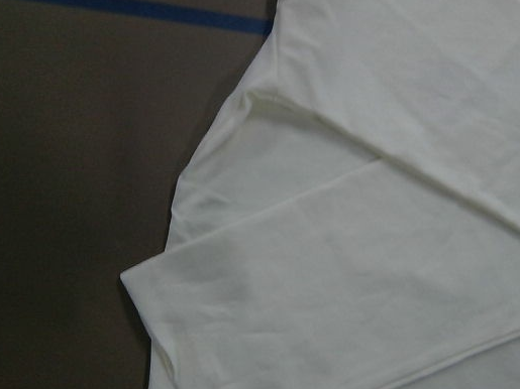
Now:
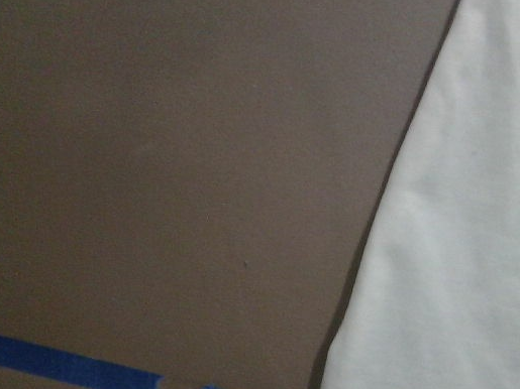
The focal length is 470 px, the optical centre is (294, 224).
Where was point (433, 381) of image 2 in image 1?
out of view
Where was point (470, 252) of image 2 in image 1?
out of view
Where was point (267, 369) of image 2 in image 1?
out of view
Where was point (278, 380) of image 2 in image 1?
out of view
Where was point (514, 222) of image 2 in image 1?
out of view
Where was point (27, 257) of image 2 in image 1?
out of view
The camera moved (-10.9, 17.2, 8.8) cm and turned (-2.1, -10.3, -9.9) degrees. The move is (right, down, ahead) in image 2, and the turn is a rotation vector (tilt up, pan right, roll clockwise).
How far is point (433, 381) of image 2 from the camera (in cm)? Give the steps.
In image 1: out of view, so can't triangulate
Depth ≈ 16.0 cm
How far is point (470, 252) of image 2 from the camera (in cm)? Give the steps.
In image 1: out of view, so can't triangulate
Depth ≈ 16.3 cm
